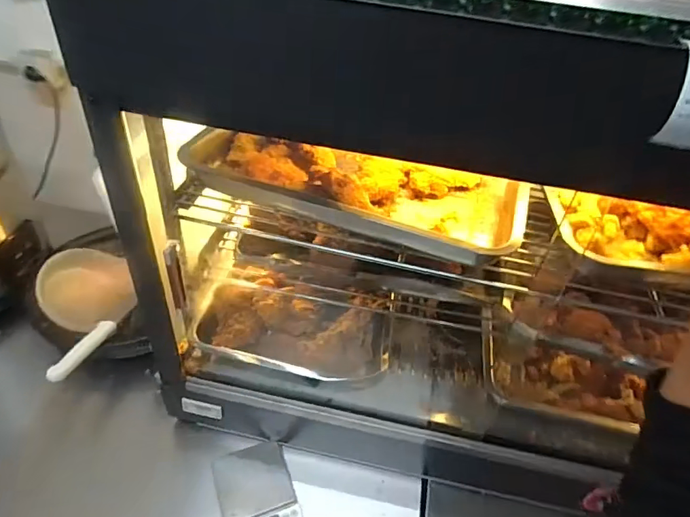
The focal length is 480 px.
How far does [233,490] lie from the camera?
65.9 cm

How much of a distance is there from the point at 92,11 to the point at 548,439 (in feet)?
2.300

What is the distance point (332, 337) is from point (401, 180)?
25.1 cm

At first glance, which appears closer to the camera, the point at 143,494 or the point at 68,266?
the point at 143,494

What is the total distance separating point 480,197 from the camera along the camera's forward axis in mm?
601

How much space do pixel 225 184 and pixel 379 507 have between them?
1.618 ft

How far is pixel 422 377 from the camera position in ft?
2.334

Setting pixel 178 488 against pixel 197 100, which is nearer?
pixel 197 100

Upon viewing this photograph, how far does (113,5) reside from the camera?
399 millimetres

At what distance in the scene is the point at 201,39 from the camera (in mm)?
451

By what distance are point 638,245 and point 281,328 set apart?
0.486 meters

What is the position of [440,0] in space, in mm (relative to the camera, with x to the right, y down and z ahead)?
(64, -174, 323)

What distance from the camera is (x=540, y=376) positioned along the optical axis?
69.6cm

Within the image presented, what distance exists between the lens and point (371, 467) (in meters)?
0.730

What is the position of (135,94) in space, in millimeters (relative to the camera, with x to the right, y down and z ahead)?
(-189, -148, 431)

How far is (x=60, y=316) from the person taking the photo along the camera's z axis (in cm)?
80.5

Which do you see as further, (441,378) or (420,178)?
(441,378)

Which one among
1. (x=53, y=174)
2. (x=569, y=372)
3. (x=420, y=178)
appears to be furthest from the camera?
(x=53, y=174)

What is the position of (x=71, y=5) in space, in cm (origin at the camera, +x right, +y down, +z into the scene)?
(-21.4, -19.8, 37.4)

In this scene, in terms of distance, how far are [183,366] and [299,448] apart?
0.227 metres

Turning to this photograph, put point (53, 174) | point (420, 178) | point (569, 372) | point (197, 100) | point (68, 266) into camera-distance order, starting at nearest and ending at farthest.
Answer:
point (197, 100)
point (420, 178)
point (569, 372)
point (68, 266)
point (53, 174)

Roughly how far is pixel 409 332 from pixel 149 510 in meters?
0.469

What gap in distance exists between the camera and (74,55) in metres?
0.387
